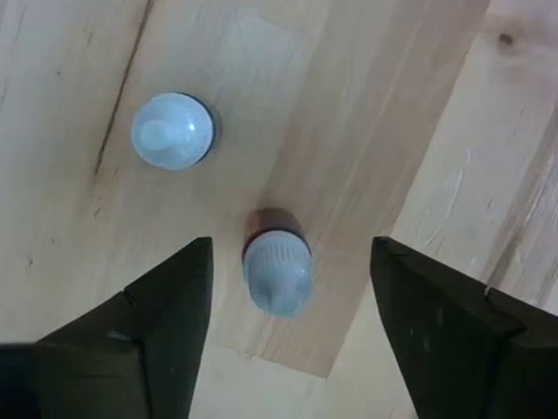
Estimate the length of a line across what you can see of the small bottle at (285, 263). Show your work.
Real span ≈ 1.7 cm
Edges: (243, 263), (312, 263)
Span in pixels = 312 − 243 = 69 px
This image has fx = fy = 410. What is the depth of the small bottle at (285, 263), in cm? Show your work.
Depth = focal length × real span / span in pixels = 410 × 1.7 / 69 = 10.1 cm
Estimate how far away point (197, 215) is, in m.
0.131
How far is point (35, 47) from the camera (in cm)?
12.1
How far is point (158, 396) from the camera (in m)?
0.064
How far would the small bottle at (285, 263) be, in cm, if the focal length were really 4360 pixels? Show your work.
Depth = focal length × real span / span in pixels = 4360 × 1.7 / 69 = 107.4 cm
